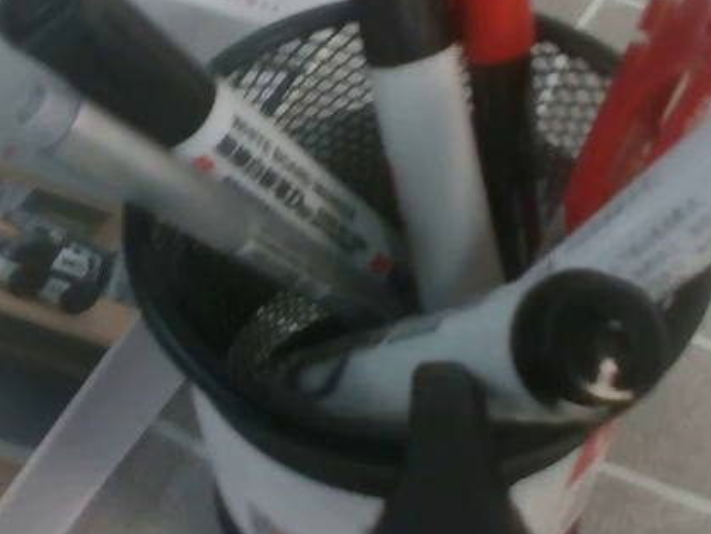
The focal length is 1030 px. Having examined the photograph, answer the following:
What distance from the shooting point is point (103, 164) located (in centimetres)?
14.7

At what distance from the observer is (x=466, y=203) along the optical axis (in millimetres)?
179

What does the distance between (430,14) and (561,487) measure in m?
0.078

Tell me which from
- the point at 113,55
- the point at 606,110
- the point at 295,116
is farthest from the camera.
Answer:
the point at 295,116

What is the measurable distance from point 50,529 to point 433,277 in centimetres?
10.6

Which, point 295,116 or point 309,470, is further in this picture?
point 295,116

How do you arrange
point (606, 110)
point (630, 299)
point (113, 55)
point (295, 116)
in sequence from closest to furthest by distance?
point (630, 299) < point (113, 55) < point (606, 110) < point (295, 116)

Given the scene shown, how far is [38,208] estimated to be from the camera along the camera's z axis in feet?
0.846

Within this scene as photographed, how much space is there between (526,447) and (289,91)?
8.1cm

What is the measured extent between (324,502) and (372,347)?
0.025 metres

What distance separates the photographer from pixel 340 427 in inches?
5.64

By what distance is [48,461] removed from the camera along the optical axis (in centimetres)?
22.3

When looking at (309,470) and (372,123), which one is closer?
(309,470)

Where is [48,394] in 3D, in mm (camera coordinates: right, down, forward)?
(-69, 29, 228)

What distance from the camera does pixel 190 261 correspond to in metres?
0.182

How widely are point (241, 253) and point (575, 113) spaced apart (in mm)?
63

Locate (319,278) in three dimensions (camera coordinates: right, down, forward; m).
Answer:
(-0.006, 0.002, 0.182)

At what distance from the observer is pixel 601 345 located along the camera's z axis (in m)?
0.118

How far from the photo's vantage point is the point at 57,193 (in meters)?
0.261

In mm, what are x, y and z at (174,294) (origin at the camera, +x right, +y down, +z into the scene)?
(-29, 4, 163)

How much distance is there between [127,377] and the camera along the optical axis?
23.7 cm

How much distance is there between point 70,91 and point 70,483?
0.114m

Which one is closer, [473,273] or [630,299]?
[630,299]
